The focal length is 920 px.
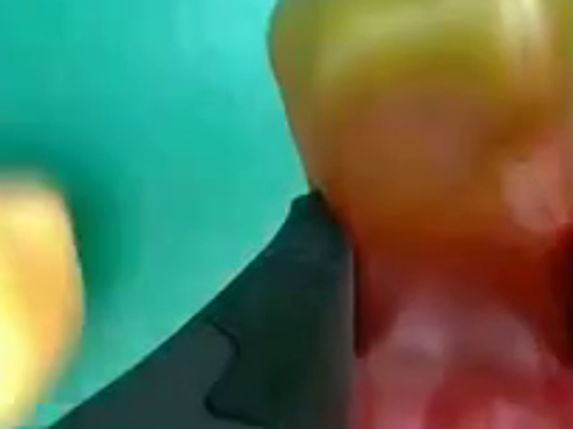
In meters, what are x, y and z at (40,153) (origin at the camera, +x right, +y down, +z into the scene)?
(-0.058, -0.015, 0.228)

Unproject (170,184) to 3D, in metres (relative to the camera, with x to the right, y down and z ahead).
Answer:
(-0.027, -0.008, 0.226)

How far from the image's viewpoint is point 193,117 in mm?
221

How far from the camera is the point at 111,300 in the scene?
0.23 metres

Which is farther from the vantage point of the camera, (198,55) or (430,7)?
(198,55)

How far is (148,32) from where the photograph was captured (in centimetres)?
21.8

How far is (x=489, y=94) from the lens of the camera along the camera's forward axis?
0.09 meters

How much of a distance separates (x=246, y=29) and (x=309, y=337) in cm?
15.1

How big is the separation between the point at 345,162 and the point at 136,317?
0.483 ft

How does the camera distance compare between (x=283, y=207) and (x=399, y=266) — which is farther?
(x=283, y=207)

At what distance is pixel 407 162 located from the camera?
0.09 metres

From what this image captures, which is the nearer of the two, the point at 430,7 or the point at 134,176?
the point at 430,7

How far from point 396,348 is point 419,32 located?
0.04m

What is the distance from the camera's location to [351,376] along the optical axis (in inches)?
3.73

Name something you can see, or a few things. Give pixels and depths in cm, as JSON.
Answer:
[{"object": "red-and-yellow chilli pepper", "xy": [441, 182], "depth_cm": 9.4}]

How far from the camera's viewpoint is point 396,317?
0.331 ft

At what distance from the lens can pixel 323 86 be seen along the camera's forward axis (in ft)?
0.31

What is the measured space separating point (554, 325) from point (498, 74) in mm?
29
